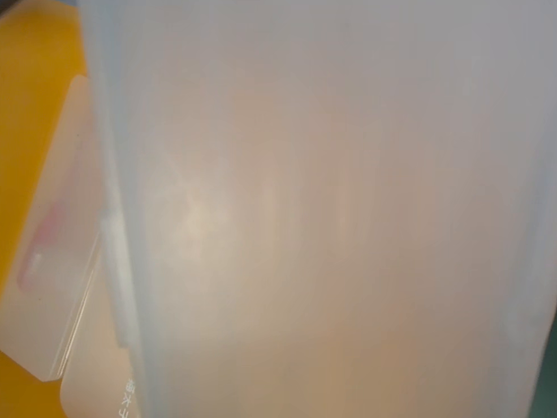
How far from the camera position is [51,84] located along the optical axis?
0.290 meters

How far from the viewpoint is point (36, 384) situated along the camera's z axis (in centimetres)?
27.9

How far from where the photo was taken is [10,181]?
29.9cm

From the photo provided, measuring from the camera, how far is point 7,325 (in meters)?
0.293

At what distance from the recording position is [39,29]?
0.864ft

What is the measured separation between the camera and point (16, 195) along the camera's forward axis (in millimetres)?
303

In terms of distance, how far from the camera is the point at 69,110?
298mm
